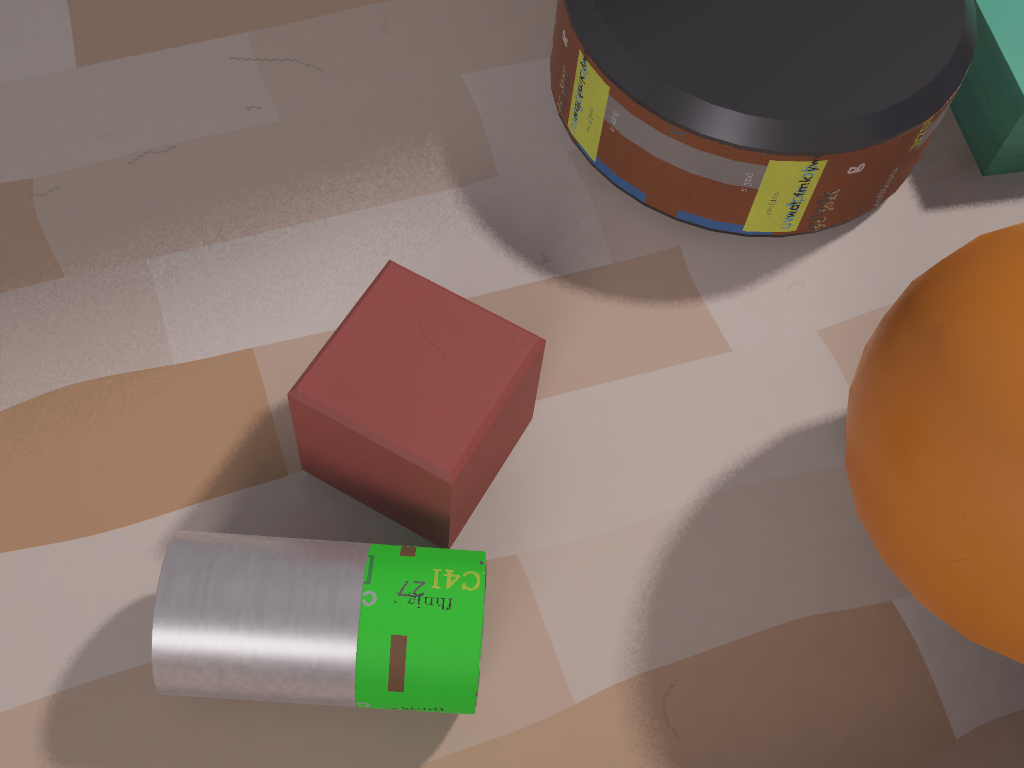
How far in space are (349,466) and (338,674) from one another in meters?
0.038

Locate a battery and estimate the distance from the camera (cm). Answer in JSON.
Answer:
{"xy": [319, 622], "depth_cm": 18.6}

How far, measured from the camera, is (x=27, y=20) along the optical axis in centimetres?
27.3

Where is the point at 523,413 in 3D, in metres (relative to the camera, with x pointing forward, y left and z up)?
(0.221, -0.002, -0.005)

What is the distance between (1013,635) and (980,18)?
0.142 meters

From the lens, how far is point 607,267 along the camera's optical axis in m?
0.251

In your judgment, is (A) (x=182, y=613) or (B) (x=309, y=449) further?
(B) (x=309, y=449)

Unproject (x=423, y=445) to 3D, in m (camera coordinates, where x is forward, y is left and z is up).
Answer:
(0.195, 0.014, -0.010)

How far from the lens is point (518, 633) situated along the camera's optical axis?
0.213 meters

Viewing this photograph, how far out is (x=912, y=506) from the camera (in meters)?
0.184

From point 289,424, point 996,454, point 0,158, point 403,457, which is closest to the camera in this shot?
point 996,454

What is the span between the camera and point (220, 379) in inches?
9.17

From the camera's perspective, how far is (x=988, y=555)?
0.176 m

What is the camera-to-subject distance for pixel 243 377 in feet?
0.766

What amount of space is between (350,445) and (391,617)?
0.031 meters

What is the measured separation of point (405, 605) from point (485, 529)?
0.037m

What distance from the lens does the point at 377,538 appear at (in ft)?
0.720
